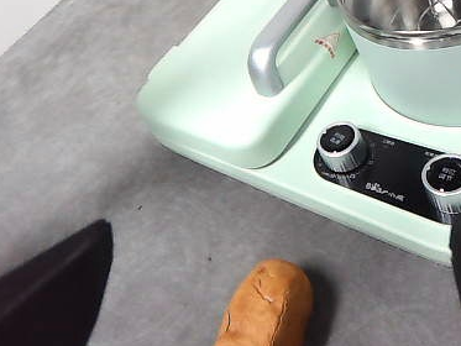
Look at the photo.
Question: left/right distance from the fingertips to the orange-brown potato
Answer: Roughly 0.012 metres left for the orange-brown potato.

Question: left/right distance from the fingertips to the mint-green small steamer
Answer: Roughly 0.111 metres right for the mint-green small steamer.

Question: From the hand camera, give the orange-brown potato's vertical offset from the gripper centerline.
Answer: Roughly 0.198 metres down.

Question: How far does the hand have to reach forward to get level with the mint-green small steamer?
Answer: About 0.234 metres.

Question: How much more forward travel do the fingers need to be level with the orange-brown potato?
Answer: It's 0.183 metres.

